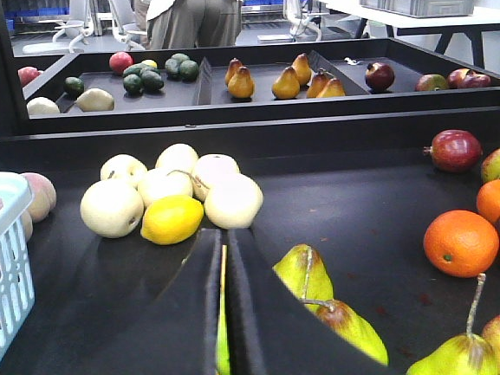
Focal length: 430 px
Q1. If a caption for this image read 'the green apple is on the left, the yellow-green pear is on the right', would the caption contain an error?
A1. no

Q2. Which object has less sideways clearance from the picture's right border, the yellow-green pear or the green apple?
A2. the yellow-green pear

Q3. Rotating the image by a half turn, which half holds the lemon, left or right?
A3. right

